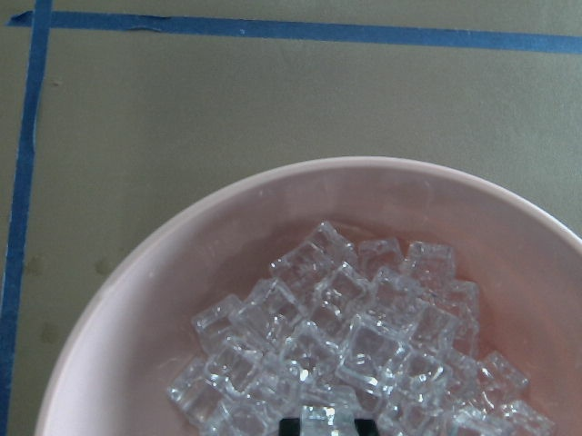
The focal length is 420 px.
distance camera the point at <287, 333>
Answer: 18.3 centimetres.
depth from camera for the point at <31, 27>
Answer: 23.8 centimetres.
Need depth of the point at <172, 318> from the camera.
Answer: 17.7 centimetres.
